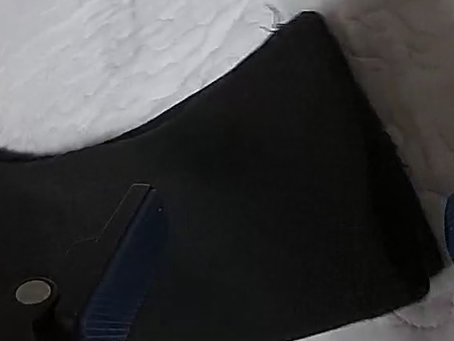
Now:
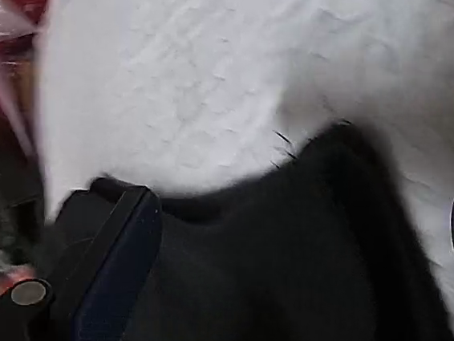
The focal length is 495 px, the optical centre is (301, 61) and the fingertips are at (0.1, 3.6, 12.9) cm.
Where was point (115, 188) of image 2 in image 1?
[17, 158]
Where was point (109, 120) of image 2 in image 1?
[15, 90]
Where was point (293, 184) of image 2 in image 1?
[278, 55]
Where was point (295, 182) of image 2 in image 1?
[281, 52]
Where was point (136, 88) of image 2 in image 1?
[59, 48]
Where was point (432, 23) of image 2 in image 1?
out of view
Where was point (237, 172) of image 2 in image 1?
[177, 98]
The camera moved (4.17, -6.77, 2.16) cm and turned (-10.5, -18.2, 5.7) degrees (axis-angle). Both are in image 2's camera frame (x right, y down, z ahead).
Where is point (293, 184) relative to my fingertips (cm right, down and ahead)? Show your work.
Same point in image 1: (278, 55)
Lens distortion: small
With the camera's turn undone = (278, 55) rotated by (10.5, 18.2, -5.7) degrees = (435, -45)
Parallax in y = -45 - 184 = -229 px
Pixels from centre = -45 - 61 = -106 px
Depth = (focal length * move down - pixels from centre * move ahead) / parallax = (495 * (-6.77) - (-106) * 2.16) / (-229) = (-3351.15 - (-228.96)) / (-229) = -3122.19 / (-229) = 13.6 cm
Right of the camera = (x - centre x) * depth / focal length = (293 - 301) * 13.6 / 495 = -0.2 cm
Down from the camera = (y - centre y) * depth / focal length = (184 - 61) * 13.6 / 495 = 3.4 cm
From the fingertips = (right, down, depth) - fingertips = (-0.2, 3.4, 13.6) - (0.1, 3.6, 12.9) = (-0.3, -0.2, 0.7) cm
Is that point where the fingertips would close? maybe
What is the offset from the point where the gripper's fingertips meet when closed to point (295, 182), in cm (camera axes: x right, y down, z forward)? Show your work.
Same point in image 1: (281, 52)
Lens distortion: small
With the camera's turn undone = (281, 52) rotated by (10.5, 18.2, -5.7) degrees = (438, -49)
Parallax in y = -49 - 182 = -231 px
Pixels from centre = -49 - 61 = -110 px
Depth = (focal length * move down - pixels from centre * move ahead) / parallax = (495 * (-6.77) - (-110) * 2.16) / (-231) = (-3351.15 - (-237.6)) / (-231) = -3113.55 / (-231) = 13.5 cm
Right of the camera = (x - centre x) * depth / focal length = (295 - 301) * 13.5 / 495 = -0.2 cm
Down from the camera = (y - centre y) * depth / focal length = (182 - 61) * 13.5 / 495 = 3.3 cm
From the fingertips = (right, down, depth) - fingertips = (-0.2, 3.3, 13.5) - (0.1, 3.6, 12.9) = (-0.3, -0.3, 0.6) cm
Is that point where the fingertips would close? maybe
